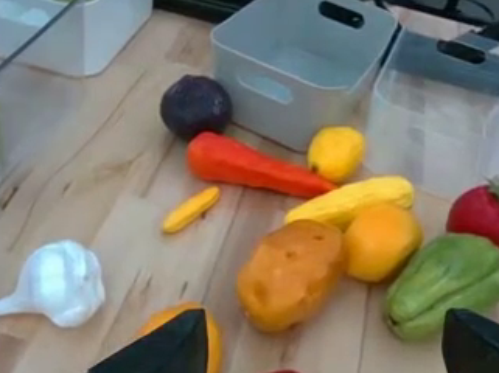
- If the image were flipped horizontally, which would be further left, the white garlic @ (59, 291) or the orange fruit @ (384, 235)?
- The orange fruit
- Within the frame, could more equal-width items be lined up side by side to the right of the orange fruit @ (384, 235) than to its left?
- No
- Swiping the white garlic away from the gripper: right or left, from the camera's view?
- Left
